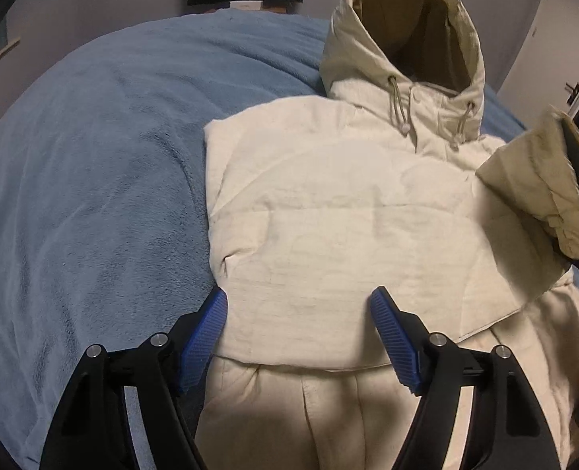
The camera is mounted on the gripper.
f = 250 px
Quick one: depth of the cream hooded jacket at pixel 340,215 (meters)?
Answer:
0.146
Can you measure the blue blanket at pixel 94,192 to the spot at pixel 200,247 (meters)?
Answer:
0.149
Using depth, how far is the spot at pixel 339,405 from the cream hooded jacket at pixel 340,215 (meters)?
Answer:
0.114
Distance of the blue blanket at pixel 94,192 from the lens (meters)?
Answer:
0.195
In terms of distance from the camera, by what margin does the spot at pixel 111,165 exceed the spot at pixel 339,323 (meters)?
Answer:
0.096
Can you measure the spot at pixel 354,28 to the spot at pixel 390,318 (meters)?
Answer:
0.333
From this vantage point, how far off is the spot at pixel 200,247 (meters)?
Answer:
0.186
